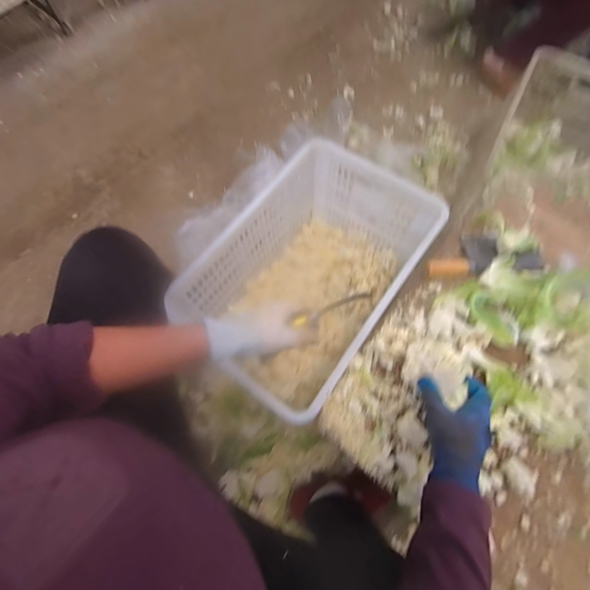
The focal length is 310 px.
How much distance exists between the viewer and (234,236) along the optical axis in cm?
65.6

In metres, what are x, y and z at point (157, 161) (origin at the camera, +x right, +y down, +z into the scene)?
(-0.486, -0.472, 1.101)

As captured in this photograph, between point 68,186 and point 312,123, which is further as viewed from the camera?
point 312,123

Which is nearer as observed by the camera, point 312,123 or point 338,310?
point 338,310

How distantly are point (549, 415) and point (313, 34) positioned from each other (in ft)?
5.208

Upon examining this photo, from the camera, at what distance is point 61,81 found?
1182mm

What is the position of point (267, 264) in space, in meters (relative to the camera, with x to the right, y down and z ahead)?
(-0.077, -0.083, 0.856)

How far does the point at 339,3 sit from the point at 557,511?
188.4cm

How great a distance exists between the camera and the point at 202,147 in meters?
1.112

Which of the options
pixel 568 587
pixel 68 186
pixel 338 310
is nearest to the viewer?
pixel 568 587

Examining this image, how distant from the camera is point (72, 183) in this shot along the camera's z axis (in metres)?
1.019

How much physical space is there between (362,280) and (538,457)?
0.504 m

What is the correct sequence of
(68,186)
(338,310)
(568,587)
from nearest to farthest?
(568,587)
(338,310)
(68,186)

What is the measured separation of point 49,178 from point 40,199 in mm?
82

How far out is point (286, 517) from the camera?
27.06 inches

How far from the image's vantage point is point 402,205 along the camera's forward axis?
693 millimetres

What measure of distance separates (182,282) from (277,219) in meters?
0.302

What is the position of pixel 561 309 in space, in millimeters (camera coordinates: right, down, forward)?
(493, 26, 574)

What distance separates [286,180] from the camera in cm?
69.4

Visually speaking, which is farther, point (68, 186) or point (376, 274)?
point (68, 186)

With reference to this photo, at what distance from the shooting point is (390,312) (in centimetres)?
59.2

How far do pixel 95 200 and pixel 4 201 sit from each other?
10.50 inches

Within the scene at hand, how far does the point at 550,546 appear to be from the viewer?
471 mm
